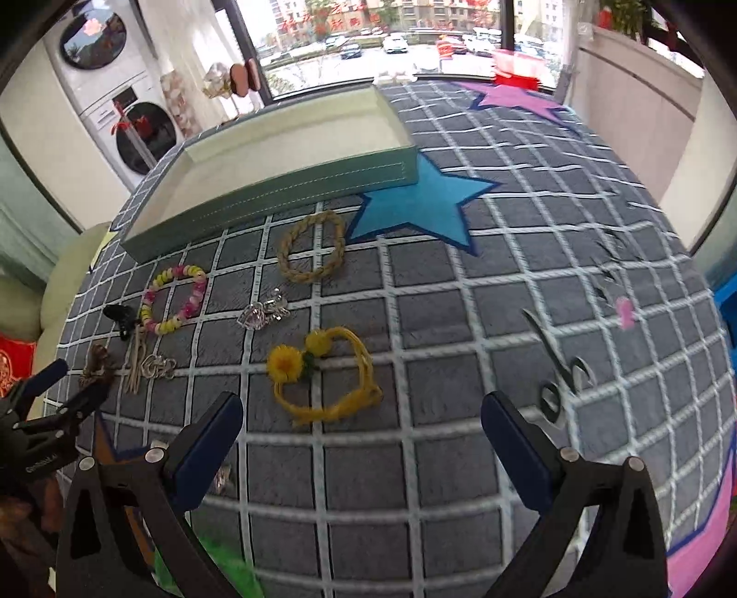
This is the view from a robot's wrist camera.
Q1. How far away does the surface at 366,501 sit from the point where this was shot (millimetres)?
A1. The surface at 366,501 sits 109 millimetres from the camera.

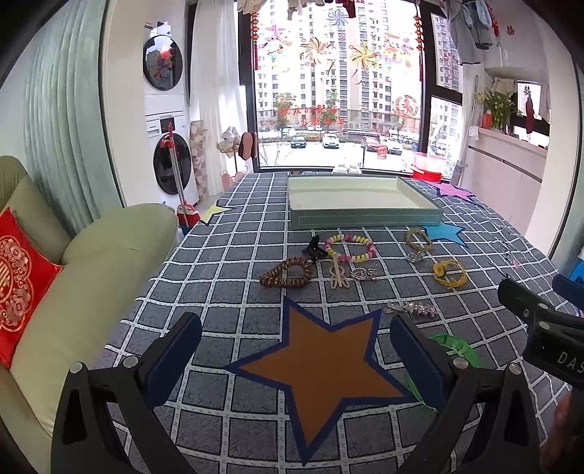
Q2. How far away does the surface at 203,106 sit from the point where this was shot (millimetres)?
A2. The surface at 203,106 sits 1689 millimetres from the camera.

